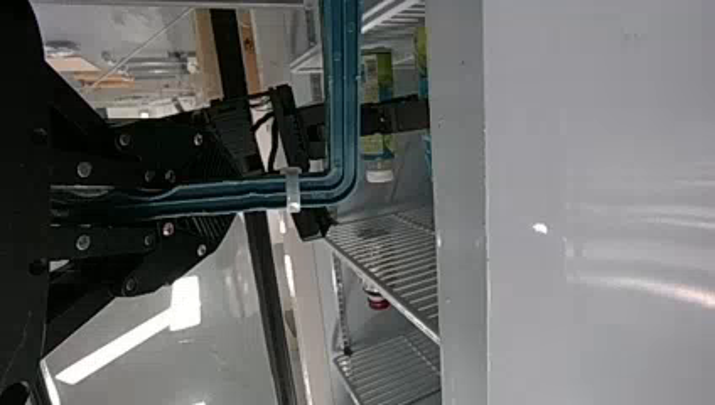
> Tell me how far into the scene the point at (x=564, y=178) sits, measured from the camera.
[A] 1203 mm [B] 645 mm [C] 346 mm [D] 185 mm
D
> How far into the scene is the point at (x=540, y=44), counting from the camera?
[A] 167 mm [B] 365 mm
A
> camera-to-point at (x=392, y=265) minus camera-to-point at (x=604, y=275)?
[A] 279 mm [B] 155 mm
A
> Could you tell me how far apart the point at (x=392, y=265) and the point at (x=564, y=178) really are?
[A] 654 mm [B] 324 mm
B
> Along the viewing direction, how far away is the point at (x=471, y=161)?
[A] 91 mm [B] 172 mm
B
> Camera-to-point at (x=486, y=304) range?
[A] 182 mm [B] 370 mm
A
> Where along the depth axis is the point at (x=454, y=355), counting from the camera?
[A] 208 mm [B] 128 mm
A
